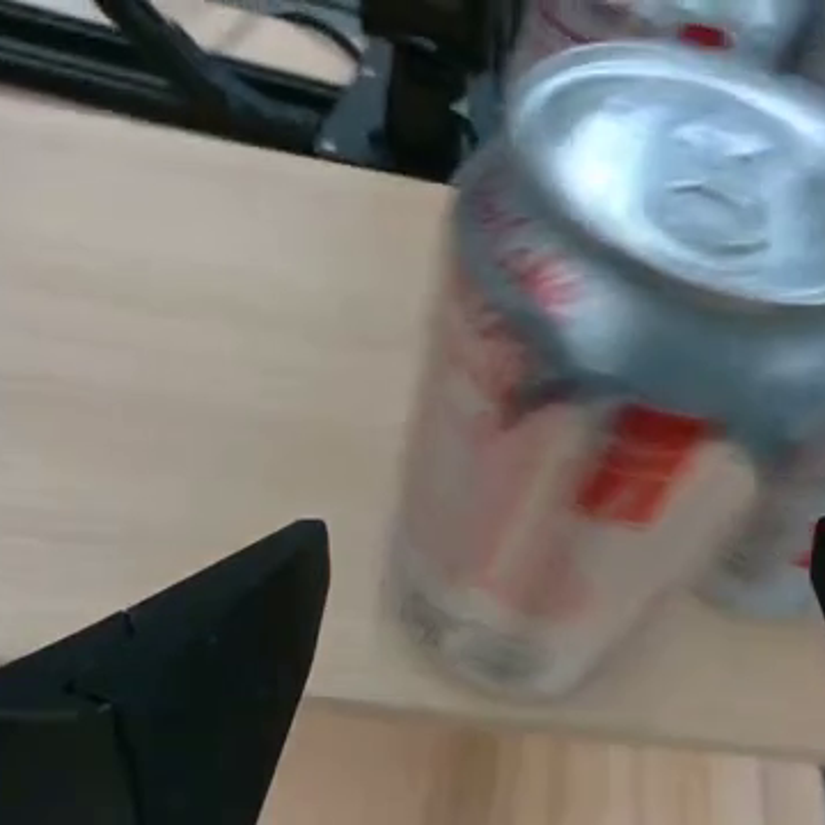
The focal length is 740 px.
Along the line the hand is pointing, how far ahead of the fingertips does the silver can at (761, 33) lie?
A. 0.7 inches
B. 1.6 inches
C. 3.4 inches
C
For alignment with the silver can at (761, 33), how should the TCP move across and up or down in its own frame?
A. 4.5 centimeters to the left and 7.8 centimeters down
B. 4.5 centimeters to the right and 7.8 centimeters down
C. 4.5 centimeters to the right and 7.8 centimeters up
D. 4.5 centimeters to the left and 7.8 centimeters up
C
